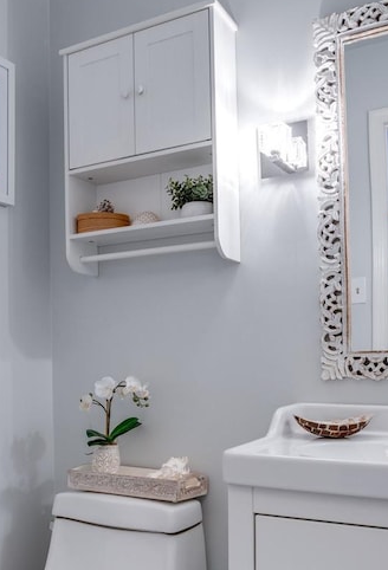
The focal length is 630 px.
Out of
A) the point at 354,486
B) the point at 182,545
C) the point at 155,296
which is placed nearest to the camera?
the point at 354,486

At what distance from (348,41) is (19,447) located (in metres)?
1.55

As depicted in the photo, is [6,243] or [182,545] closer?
[182,545]

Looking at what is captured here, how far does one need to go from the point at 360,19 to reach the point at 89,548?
1629 mm

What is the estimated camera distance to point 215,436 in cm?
186

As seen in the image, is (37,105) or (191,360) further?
(37,105)

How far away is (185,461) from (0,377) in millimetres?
652

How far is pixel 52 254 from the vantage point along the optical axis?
224cm

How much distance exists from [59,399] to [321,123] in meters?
1.22

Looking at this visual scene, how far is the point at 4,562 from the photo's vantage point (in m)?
1.89

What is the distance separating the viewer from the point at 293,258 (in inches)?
70.8

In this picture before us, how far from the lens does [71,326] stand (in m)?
2.16

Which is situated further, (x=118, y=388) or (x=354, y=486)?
(x=118, y=388)

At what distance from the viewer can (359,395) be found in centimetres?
166

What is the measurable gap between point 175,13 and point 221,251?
0.68 metres

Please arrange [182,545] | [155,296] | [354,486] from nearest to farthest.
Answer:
[354,486] < [182,545] < [155,296]

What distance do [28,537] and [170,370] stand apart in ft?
2.47

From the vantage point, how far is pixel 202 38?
1.83 m

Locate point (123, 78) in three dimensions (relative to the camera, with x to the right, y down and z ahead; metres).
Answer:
(-0.21, -0.60, 1.94)

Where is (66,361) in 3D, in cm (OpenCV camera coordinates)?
(-44, 27, 216)

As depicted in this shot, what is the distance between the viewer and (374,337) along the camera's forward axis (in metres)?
1.66

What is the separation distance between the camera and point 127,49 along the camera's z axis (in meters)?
1.94

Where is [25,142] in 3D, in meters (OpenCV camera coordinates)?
(-0.58, -0.48, 2.21)
